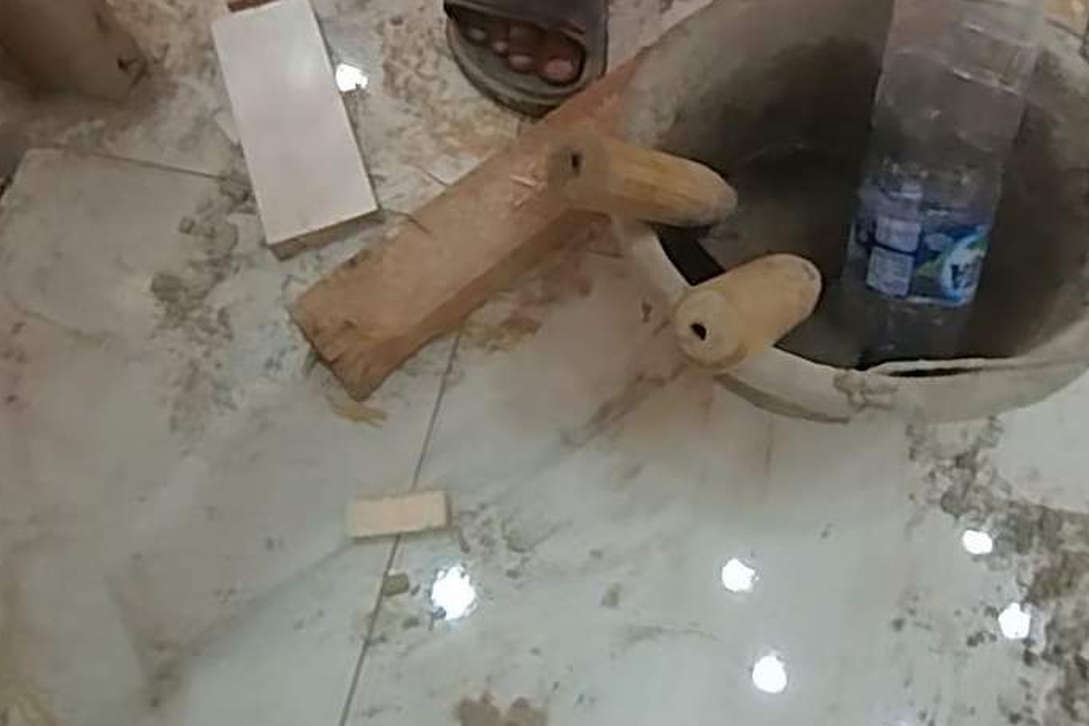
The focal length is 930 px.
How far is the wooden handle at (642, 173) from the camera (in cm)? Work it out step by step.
Edge pixels: (549, 158), (730, 215)
Actual size ≈ 8.1 cm
Apparent size = sqrt((730 - 549)^2 + (215 - 158)^2) = 190 px
Depth = focal length * actual size / apparent size = 930 * 8.1 / 190 = 39.6 cm
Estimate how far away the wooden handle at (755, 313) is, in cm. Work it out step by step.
Edge pixels: (676, 343), (822, 279)
Actual size ≈ 6.2 cm
Apparent size = sqrt((822 - 676)^2 + (343 - 279)^2) = 159 px
Depth = focal length * actual size / apparent size = 930 * 6.2 / 159 = 36.3 cm
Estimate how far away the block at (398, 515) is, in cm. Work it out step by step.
Edge pixels: (345, 523), (449, 507)
Actual size ≈ 5.8 cm
Apparent size = sqrt((449 - 345)^2 + (523 - 507)^2) = 105 px
Depth = focal length * actual size / apparent size = 930 * 5.8 / 105 = 51.4 cm
